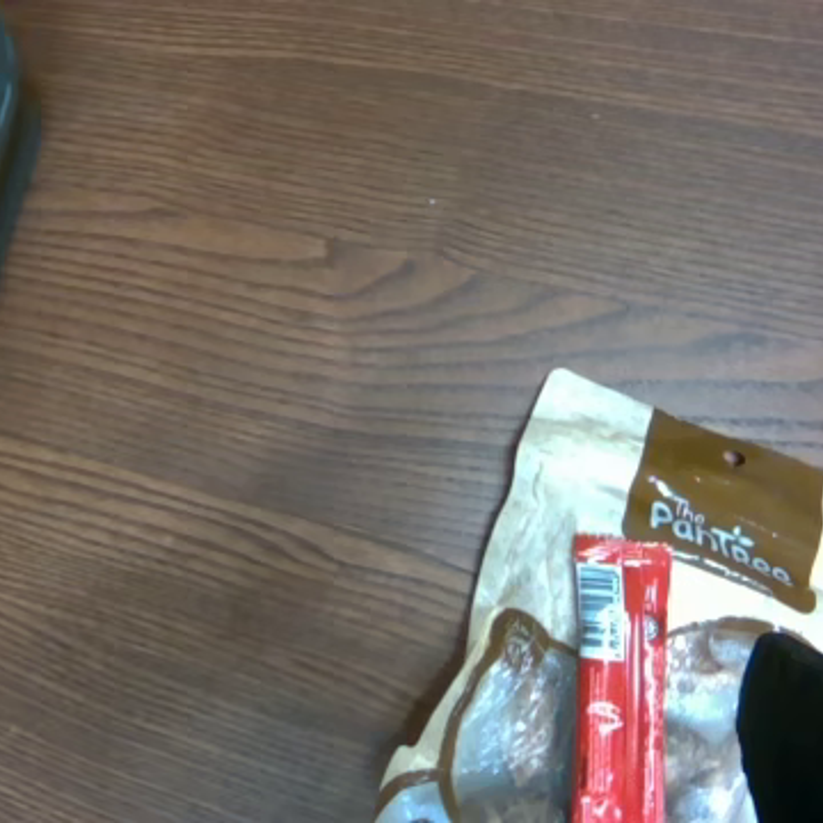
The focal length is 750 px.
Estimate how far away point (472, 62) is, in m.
0.344
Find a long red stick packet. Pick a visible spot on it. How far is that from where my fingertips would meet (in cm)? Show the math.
Where the fingertips would meet: at (328, 677), depth ≈ 9.5 cm
Long red stick packet: at (620, 568), depth ≈ 26.4 cm
Ahead = object depth - fingertip depth = 26.4 - 9.5 = 16.9 cm
Right of the fingertips ≈ 10.2 cm
Down from the fingertips ≈ 2.1 cm
Distance = sqrt(ahead^2 + right^2 + down^2) = sqrt(16.9^2 + 10.2^2 + 2.1^2) = 19.9 cm
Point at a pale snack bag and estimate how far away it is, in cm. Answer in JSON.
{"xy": [803, 558], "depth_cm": 26.8}
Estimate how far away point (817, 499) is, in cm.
28.2
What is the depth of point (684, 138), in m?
0.323
